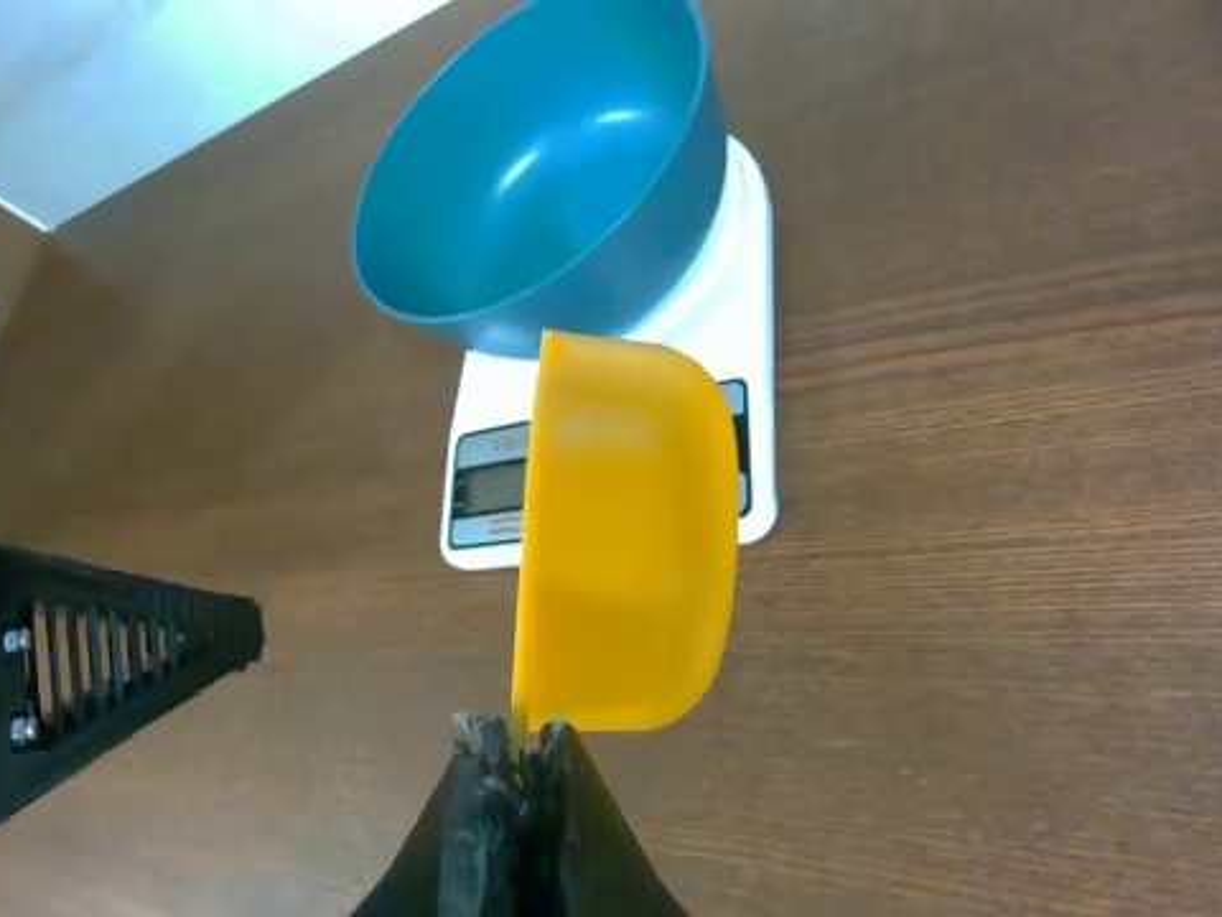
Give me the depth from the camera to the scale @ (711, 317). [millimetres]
Around 337 mm

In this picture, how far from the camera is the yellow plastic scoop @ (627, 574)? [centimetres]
Around 10.2 cm

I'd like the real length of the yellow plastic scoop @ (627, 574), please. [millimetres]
Around 51 mm

